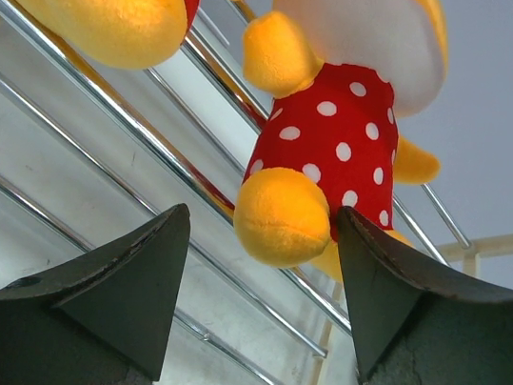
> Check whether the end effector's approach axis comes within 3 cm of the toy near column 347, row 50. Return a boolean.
false
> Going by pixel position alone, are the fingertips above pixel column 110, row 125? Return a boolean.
false
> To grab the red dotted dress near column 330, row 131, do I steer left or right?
right
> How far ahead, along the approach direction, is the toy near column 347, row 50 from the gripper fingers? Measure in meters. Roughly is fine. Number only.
0.07
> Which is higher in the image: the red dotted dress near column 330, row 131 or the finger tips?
the red dotted dress near column 330, row 131
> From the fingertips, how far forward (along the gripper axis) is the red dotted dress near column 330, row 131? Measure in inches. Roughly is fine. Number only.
1
